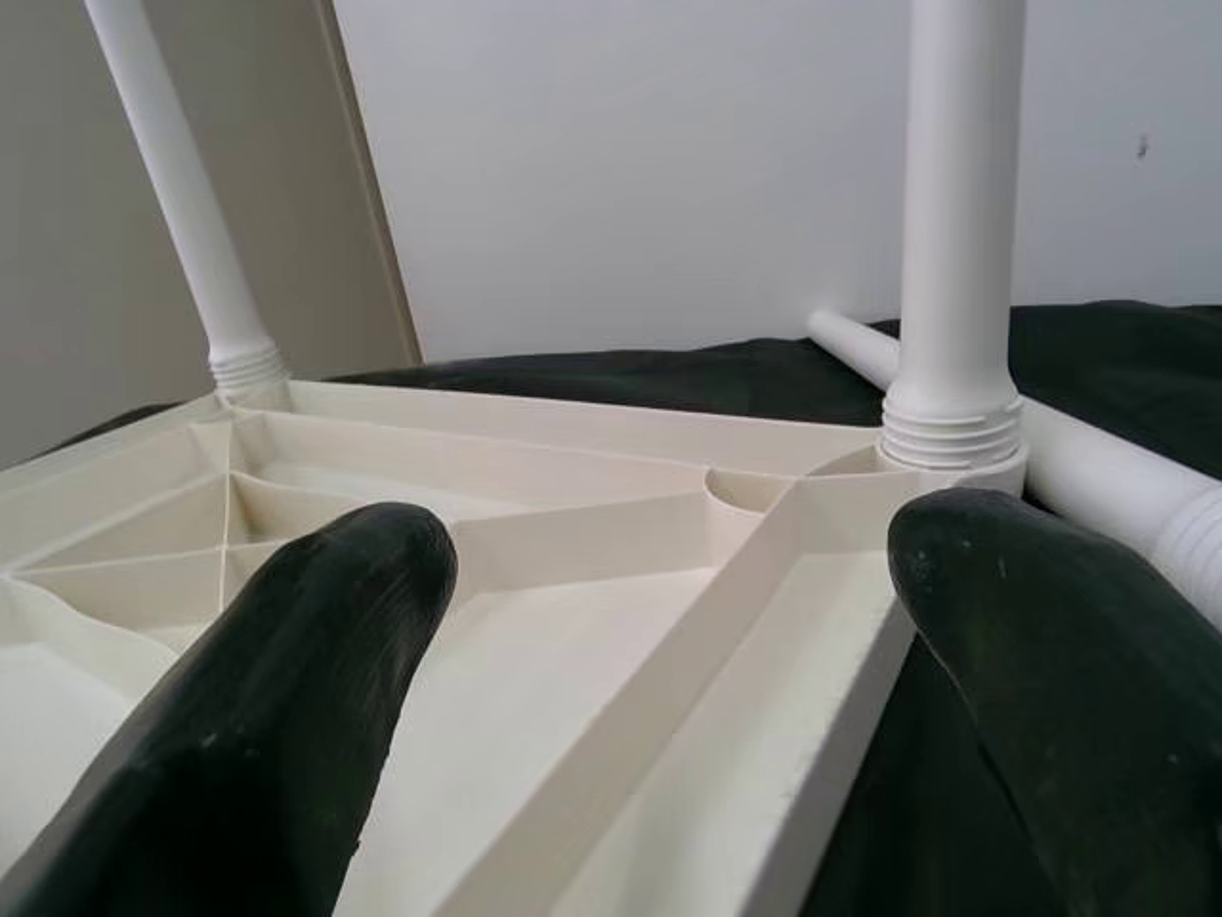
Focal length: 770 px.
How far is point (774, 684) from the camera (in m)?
0.196
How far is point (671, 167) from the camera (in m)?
0.537
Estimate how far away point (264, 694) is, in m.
0.061
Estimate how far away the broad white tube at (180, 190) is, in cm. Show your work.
Physical span ≈ 3.3 cm
Edges: (159, 199), (209, 179)
Span in pixels = √((209 − 159)² + (199 − 179)²) = 54 px
Distance from the camera = focal length × physical span / span in pixels = 770 × 3.3 / 54 = 47.1 cm
